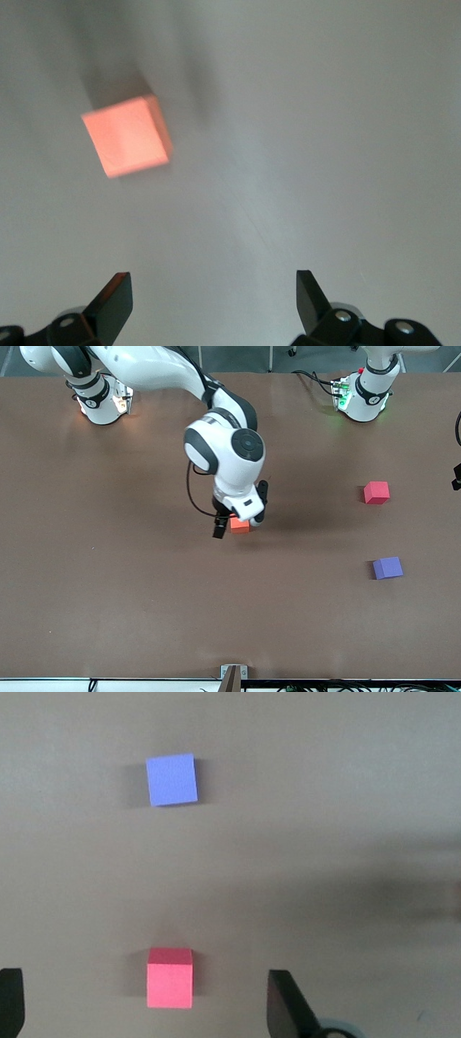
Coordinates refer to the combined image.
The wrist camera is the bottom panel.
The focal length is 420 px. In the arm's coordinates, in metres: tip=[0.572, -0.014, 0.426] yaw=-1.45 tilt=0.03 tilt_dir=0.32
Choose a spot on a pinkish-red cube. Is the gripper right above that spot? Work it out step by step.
Pinkish-red cube: pixel (169, 976)
Spot straight below the gripper: (166, 861)
Error right in the image ≈ 0.002 m
Error up in the image ≈ -0.149 m
Image right, in the arm's axes = (cos(yaw), sin(yaw)) = (cos(-1.45), sin(-1.45)) = (0.121, -0.993)
Image up, in the arm's axes = (-sin(yaw), cos(yaw)) = (0.993, 0.121)
Move = error right × image right + error up × image up = 0.002 × (0.121, -0.993) + (-0.149) × (0.993, 0.121) = (-0.148, -0.020) m
New position = tip + move = (0.572, -0.014) + (-0.148, -0.020) = (0.424, -0.034) m
Length of the move = √((-0.148)² + (-0.020)²) = 0.149 m
Lined up (within 0.02 m)? 0.149 ≥ 0.02, so no
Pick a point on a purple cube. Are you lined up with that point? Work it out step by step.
Purple cube: pixel (171, 778)
Spot straight below the gripper: (166, 861)
Error right in the image ≈ 0.011 m
Error up in the image ≈ 0.113 m
Image right, in the arm's axes = (cos(yaw), sin(yaw)) = (cos(-1.45), sin(-1.45)) = (0.121, -0.993)
Image up, in the arm's axes = (-sin(yaw), cos(yaw)) = (0.993, 0.121)
Move = error right × image right + error up × image up = 0.011 × (0.121, -0.993) + 0.113 × (0.993, 0.121) = (0.114, 0.003) m
New position = tip + move = (0.572, -0.014) + (0.114, 0.003) = (0.686, -0.011) m
Length of the move = √(0.114² + 0.003²) = 0.114 m
Lined up (within 0.02 m)? 0.114 ≥ 0.02, so no
